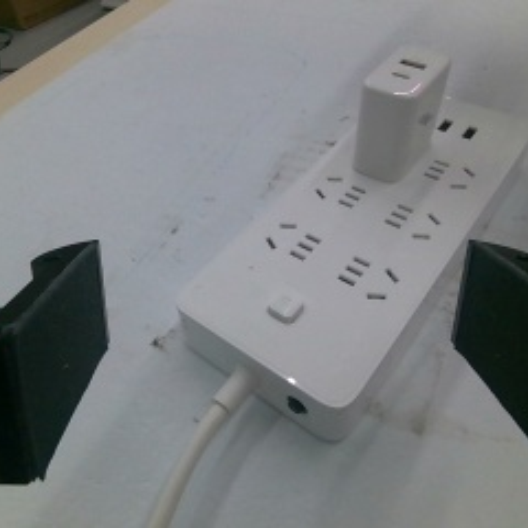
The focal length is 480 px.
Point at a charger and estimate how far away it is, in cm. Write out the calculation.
Position in the image: (397, 113)
Opposite edges: (381, 178), (413, 50)
Apparent size = sqrt((413 - 381)^2 + (178 - 50)^2) = 132 px
Physical size: about 6.2 cm
Distance = focal length * physical size / apparent size = 480 * 6.2 / 132 = 22.5 cm
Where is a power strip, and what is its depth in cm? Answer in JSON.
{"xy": [355, 273], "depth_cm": 20.6}
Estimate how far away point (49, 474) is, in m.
0.189
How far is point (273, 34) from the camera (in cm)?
44.7
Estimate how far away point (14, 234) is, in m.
0.287
